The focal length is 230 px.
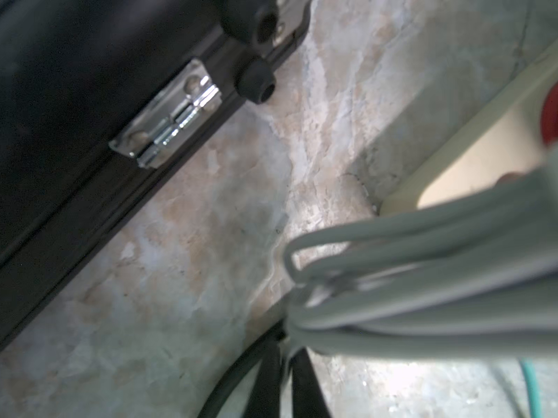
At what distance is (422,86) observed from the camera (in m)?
0.11

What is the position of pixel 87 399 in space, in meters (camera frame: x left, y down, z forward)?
(0.089, 0.083, 0.110)

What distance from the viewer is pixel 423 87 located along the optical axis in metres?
0.11

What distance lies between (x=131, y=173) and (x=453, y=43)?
14.9 cm

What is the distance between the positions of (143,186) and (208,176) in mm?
27

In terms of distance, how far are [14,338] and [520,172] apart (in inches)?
8.23

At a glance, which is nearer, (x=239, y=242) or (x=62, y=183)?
(x=62, y=183)

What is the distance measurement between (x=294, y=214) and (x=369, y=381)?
7.9cm

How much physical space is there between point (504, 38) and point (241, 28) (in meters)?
0.13

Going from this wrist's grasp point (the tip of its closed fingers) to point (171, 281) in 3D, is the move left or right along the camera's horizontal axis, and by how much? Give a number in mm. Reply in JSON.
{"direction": "left", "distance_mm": 53}

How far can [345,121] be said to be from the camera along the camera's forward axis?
110 mm

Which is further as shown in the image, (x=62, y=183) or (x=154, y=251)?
(x=154, y=251)

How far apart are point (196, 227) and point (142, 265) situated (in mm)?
30

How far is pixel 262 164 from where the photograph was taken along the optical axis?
11.1 cm

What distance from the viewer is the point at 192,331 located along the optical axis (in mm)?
109

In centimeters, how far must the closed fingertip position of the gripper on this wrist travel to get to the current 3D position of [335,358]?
2.8

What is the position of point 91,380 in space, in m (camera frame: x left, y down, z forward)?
(0.087, 0.075, 0.110)

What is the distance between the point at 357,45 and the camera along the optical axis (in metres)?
0.11

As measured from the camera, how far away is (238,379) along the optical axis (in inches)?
3.99

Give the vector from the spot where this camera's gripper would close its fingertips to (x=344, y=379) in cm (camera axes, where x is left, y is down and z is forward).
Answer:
(-2.7, 2.1, 1.1)

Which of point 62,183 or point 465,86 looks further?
point 465,86

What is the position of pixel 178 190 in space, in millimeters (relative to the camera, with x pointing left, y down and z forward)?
(47, -8, 112)

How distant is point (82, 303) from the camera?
0.11 metres

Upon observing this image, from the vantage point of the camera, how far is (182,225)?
11.1 centimetres

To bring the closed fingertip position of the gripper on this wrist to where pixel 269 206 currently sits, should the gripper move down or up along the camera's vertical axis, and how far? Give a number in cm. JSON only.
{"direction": "up", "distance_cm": 5.3}
